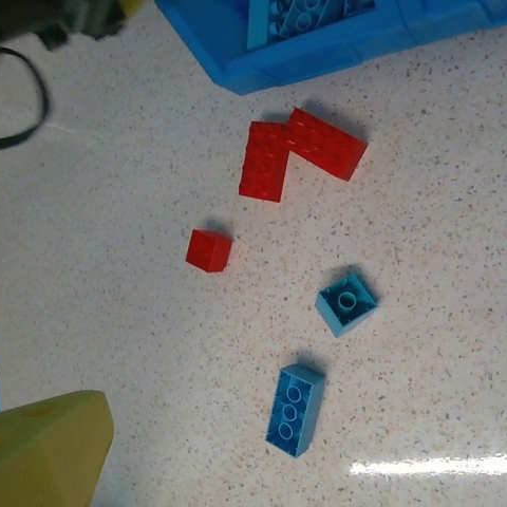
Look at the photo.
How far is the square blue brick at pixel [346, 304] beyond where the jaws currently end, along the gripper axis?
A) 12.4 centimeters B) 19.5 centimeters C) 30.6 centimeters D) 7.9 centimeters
B)
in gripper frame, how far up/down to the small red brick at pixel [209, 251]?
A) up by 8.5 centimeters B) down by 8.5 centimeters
B)
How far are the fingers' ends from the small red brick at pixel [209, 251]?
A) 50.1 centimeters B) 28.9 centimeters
B)
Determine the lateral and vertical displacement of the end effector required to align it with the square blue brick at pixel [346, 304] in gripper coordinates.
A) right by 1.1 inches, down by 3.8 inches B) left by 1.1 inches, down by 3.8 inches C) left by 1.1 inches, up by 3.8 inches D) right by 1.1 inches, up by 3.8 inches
A)
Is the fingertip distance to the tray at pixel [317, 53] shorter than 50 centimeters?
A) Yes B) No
A)
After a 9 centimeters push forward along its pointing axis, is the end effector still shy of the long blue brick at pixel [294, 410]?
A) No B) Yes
B)
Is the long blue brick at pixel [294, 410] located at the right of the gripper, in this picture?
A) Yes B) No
B)
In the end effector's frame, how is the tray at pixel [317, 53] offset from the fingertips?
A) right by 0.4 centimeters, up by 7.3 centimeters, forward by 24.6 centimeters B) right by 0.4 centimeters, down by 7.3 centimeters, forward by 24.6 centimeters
A)
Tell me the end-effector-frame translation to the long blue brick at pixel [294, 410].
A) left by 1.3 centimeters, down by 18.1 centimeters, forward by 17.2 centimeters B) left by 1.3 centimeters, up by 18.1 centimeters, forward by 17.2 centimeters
A)
